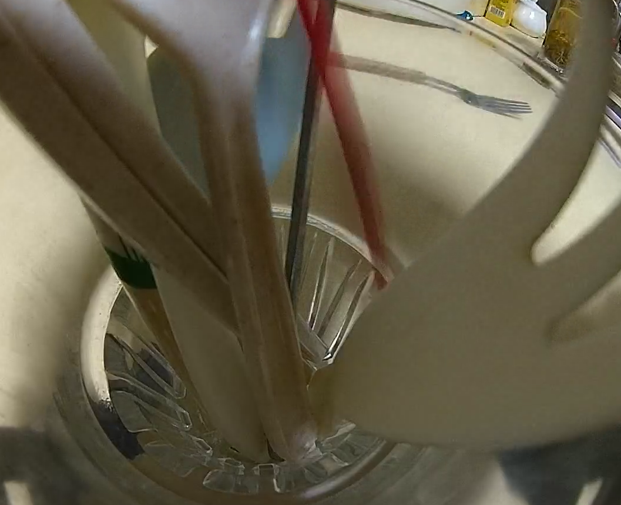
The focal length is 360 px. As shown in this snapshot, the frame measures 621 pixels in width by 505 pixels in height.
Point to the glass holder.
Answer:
[239,477]

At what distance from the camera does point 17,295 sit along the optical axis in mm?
122

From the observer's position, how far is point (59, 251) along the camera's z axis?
13.8 cm

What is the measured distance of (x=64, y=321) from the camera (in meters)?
0.120

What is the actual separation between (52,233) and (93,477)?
0.371ft

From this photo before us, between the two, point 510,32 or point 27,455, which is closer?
point 27,455

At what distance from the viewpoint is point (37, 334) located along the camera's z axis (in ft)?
0.375

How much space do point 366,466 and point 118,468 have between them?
82 mm

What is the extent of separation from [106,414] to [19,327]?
5.8cm

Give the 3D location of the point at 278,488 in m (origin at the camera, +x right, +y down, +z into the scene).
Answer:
(-0.010, 0.072, 0.094)

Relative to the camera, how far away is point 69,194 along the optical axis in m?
0.158

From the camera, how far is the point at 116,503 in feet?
0.281

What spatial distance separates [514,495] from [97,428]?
151mm

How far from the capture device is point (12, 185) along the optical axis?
0.515 feet

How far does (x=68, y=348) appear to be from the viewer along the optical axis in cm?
11.4

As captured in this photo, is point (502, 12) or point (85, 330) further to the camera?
point (502, 12)

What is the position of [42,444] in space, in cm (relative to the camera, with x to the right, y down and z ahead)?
(-9.7, 7.0, 9.0)
